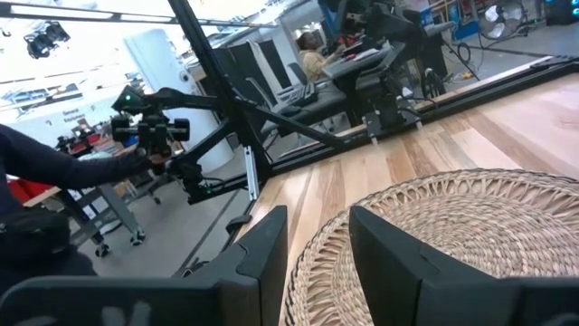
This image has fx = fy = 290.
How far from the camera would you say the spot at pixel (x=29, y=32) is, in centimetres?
355.1 centimetres
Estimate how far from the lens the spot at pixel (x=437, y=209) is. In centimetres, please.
39.9 centimetres
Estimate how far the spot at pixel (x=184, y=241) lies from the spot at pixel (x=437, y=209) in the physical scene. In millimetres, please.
2549 millimetres
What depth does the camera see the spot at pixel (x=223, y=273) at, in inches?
2.4 inches
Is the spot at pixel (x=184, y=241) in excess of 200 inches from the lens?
nope
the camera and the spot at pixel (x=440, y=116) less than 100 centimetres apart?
yep
